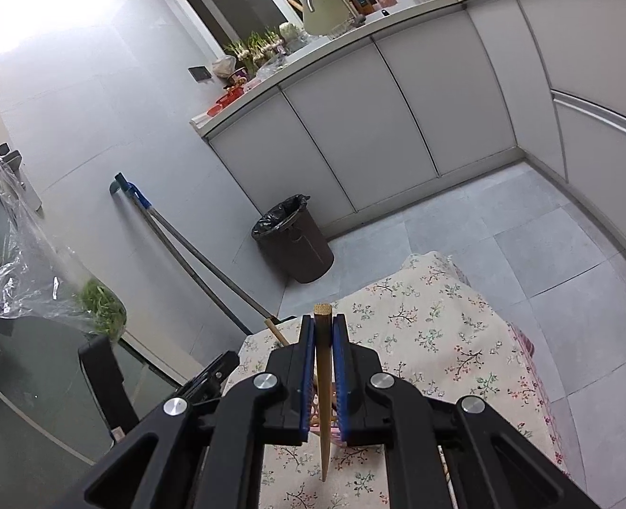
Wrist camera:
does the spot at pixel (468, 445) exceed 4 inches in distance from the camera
no
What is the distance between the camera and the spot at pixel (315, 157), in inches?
45.6 inches or so.
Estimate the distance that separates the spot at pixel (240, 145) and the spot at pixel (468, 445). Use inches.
roughly 49.9 inches
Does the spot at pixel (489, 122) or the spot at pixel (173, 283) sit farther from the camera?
That would be the spot at pixel (489, 122).
